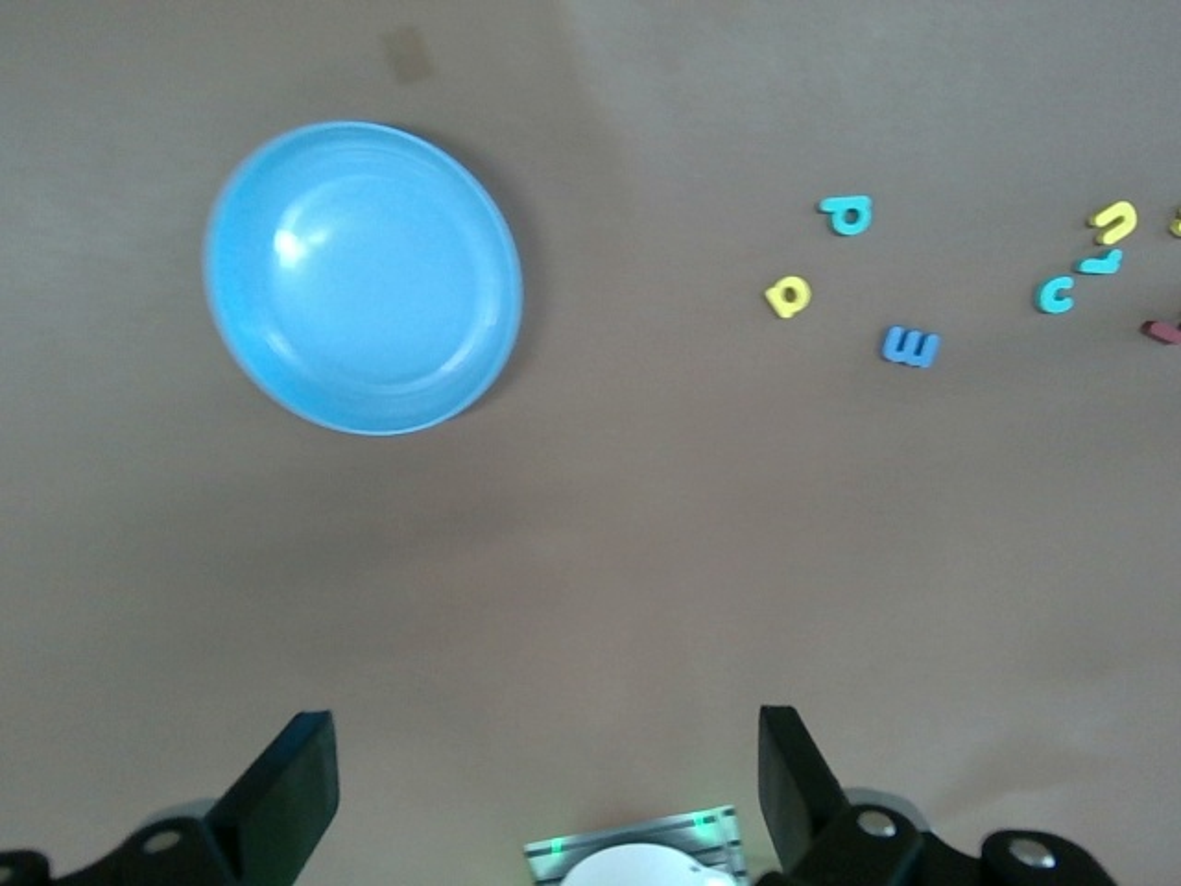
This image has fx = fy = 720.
In the real world, how wide is the blue plate at (362,268)?
Answer: It measures about 19.8 cm.
how far away is the blue plate at (362,268) from the camera in this shot
Answer: Depth: 47.2 cm.
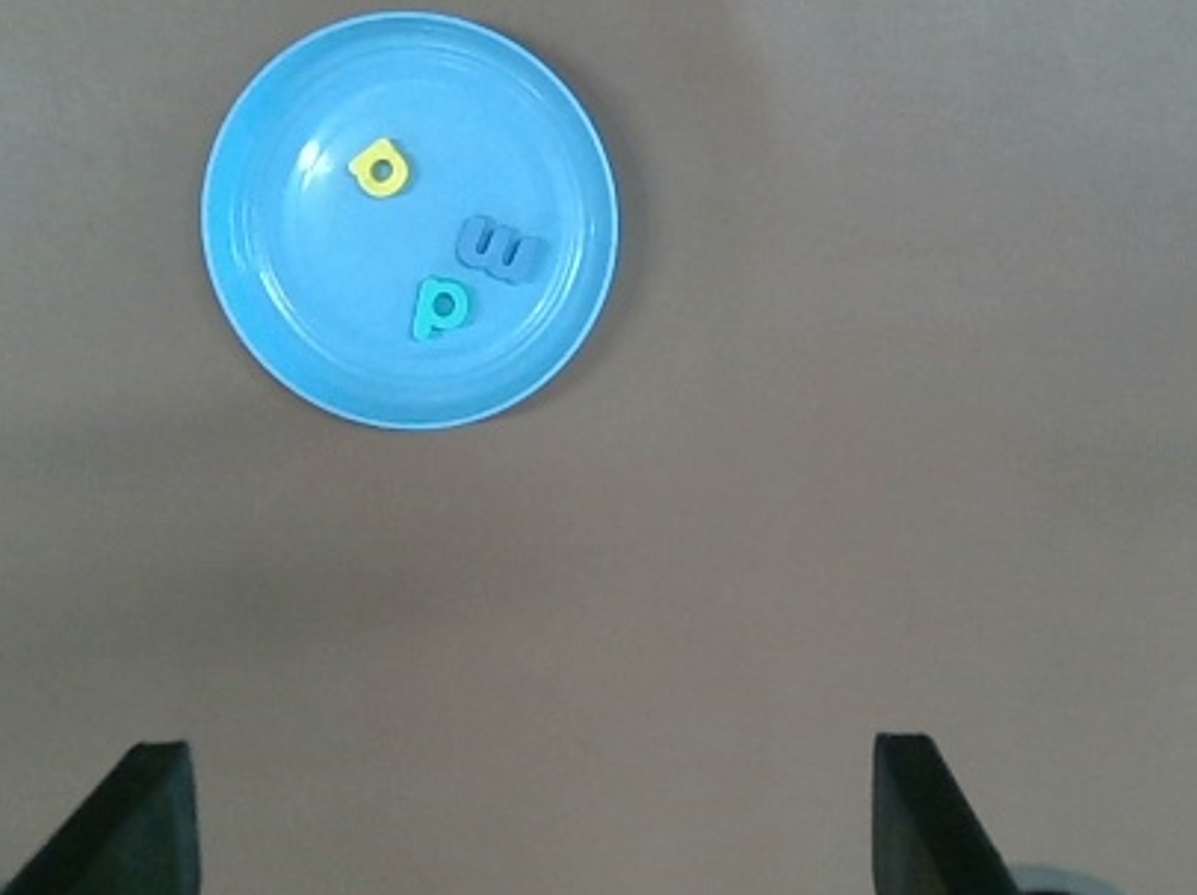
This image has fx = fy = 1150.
how far away is the blue plate at (409,193) from the camera in this shot
Answer: Depth: 56.1 cm.
